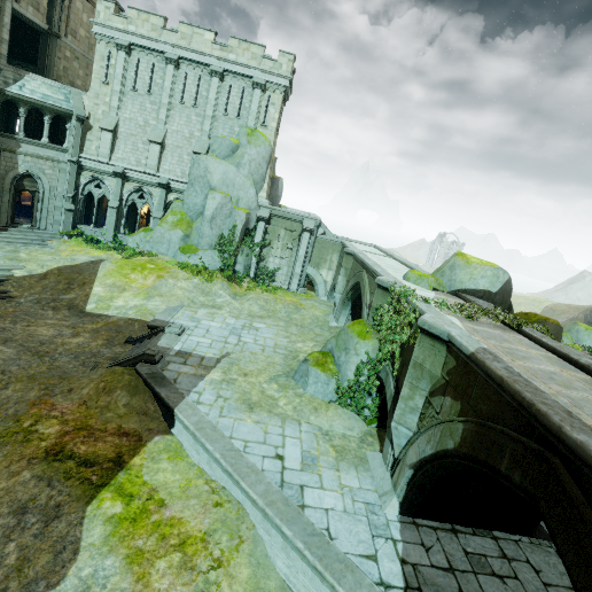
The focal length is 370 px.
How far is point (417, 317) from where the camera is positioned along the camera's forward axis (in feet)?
35.9

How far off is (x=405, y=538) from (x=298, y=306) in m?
17.4

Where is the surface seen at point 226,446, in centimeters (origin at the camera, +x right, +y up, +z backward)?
(-194, -424, -1090)

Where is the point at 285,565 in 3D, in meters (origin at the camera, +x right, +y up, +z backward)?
(-0.22, -6.06, -8.86)

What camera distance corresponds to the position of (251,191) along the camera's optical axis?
86.5 ft

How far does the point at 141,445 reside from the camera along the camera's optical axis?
37.7ft

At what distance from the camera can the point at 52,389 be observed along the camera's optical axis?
13.1 m

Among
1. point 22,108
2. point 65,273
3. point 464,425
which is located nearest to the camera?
point 464,425

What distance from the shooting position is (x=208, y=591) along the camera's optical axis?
27.1 ft

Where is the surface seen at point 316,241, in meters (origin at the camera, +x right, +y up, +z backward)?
(1.63, 4.37, -28.62)

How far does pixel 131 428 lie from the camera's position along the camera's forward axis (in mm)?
12038

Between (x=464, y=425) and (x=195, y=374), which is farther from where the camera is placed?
(x=195, y=374)

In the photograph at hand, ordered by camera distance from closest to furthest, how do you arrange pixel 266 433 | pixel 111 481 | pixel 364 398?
pixel 111 481 → pixel 266 433 → pixel 364 398

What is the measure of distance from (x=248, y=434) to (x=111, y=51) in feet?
91.7

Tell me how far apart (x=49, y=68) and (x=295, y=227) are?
849 inches

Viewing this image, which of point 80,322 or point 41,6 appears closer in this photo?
point 80,322

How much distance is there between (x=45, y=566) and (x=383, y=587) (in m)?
7.01

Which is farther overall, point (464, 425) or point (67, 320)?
point (67, 320)

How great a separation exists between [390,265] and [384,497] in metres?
13.9

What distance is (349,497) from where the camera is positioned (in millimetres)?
10135

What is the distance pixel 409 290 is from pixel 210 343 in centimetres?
948

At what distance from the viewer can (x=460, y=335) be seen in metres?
8.78

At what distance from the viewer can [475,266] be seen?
15900 millimetres
